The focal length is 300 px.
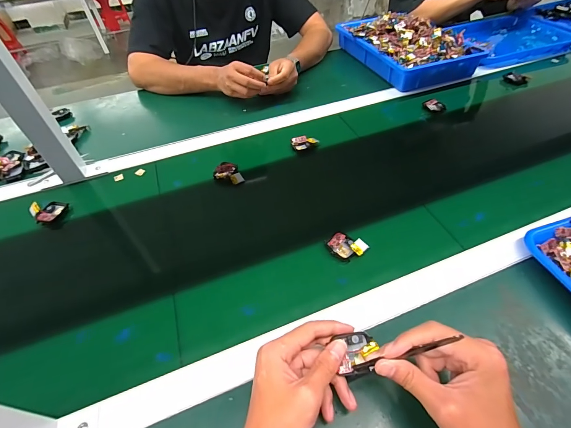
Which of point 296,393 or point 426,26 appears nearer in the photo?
point 296,393

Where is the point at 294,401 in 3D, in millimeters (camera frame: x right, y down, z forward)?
(8, 159, 270)

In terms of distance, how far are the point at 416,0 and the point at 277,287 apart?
108.5cm

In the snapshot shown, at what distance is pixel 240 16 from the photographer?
0.847 m

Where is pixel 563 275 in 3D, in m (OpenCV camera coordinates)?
(0.342, 0.074, 0.377)

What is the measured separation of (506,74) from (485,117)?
127.7cm

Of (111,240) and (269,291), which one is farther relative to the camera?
(111,240)

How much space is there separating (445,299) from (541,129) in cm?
172.7

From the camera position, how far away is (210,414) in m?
0.330

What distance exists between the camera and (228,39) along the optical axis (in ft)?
2.897

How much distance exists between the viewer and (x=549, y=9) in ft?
3.143

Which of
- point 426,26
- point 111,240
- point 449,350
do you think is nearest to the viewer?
point 449,350

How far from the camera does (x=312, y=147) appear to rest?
1.975ft

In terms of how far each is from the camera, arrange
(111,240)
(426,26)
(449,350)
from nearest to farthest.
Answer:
(449,350)
(111,240)
(426,26)

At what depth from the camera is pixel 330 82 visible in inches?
30.22

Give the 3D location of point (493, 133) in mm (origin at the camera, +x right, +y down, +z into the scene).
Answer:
(1251, -488, 1789)

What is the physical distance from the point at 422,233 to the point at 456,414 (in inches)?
10.19

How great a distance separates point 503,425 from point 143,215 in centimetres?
81.9

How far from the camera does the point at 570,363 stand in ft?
1.125

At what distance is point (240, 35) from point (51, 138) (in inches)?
24.49

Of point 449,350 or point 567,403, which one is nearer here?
point 449,350

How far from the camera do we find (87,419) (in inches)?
12.98

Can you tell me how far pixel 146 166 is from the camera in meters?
0.585
